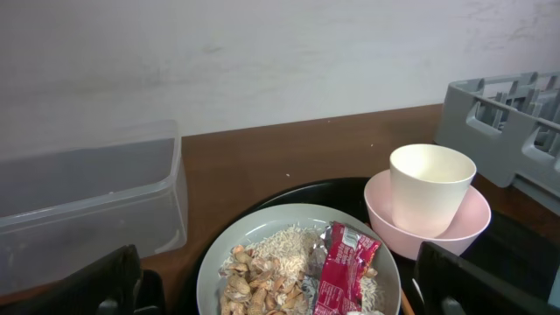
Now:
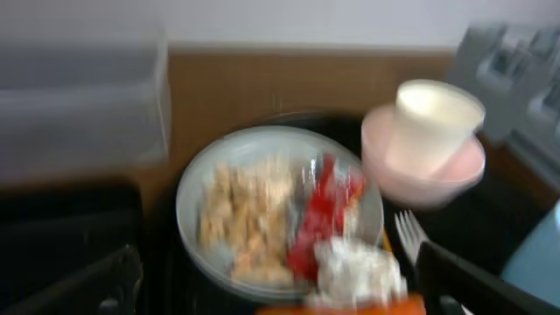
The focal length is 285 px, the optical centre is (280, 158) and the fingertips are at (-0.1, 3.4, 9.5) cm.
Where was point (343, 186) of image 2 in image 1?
[354, 255]
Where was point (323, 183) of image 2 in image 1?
[334, 253]
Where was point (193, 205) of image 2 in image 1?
[213, 292]
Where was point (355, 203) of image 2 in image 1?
[370, 271]
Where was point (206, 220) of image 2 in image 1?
[227, 307]
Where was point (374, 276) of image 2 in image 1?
out of view
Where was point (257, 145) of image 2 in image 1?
[269, 224]
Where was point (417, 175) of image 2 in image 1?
[428, 233]
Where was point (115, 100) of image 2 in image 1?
[137, 197]
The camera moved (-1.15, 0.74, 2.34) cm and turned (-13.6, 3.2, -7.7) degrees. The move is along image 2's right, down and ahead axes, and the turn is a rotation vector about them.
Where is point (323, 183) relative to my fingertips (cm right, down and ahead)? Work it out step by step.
Match in image 1: (334, 253)
Lens distortion: small
Without the rotation = (334, 253) rotated by (13.6, -3.2, 7.7) degrees = (307, 187)
Disparity in x = 307 - 323 = -16 px
Pixels from centre = 307 - 280 = 27 px
Depth = (focal length * move right - pixels from centre * move ahead) / disparity = (285 * (-1.15) - 27 * 2.34) / (-16) = (-327.75 - 63.18) / (-16) = -390.93 / (-16) = 24.4 cm
Right of the camera = (x - centre x) * depth / focal length = (323 - 280) * 24.4 / 285 = 3.7 cm
Down from the camera = (y - centre y) * depth / focal length = (183 - 158) * 24.4 / 285 = 2.1 cm
Offset = (right, down, depth) - fingertips = (3.7, 2.1, 24.4) - (-0.1, 3.4, 9.5) = (3.8, -1.3, 14.9) cm
Would the fingertips close on that exact spot? no
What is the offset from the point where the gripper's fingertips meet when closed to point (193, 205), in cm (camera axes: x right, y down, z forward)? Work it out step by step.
Match in image 1: (213, 292)
Lens distortion: small
Without the rotation = (213, 292) rotated by (13.6, -3.2, 7.7) degrees = (189, 208)
Disparity in x = 189 - 193 = -4 px, too small to triangulate
Estimated depth: about 25.7 cm
Right of the camera = (x - centre x) * depth / focal length = (193 - 280) * 25.7 / 285 = -7.8 cm
Down from the camera = (y - centre y) * depth / focal length = (205 - 158) * 25.7 / 285 = 4.2 cm
Offset = (right, down, depth) - fingertips = (-7.8, 4.2, 25.7) - (-0.1, 3.4, 9.5) = (-7.7, 0.8, 16.2) cm
Would the fingertips close on that exact spot? no
